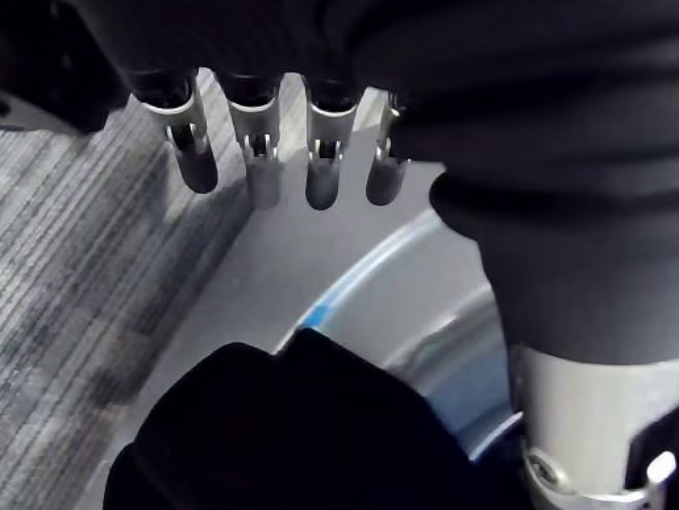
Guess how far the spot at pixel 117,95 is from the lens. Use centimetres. Looks like 14 centimeters.
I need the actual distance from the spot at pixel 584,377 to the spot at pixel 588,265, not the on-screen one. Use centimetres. ~3 centimeters
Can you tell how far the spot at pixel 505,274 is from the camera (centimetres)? Its depth is about 7 centimeters.
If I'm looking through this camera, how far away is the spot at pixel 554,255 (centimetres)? Estimated at 6 centimeters.
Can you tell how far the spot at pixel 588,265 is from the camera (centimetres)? 6 centimeters or so.
